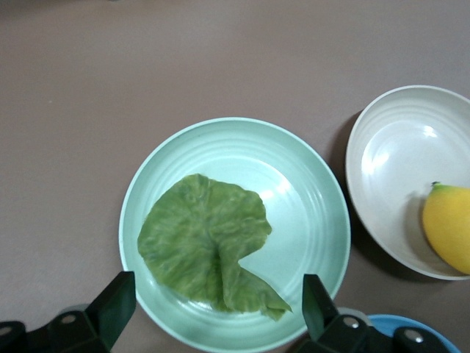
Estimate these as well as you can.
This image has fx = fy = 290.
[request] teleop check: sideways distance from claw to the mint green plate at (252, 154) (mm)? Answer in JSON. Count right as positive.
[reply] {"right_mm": 25}
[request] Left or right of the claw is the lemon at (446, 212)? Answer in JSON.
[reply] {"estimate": "right"}
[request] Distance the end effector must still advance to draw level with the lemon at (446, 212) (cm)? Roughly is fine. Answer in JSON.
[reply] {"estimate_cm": 10}
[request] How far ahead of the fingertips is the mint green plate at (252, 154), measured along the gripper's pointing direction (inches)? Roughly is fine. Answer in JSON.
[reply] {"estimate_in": 5}
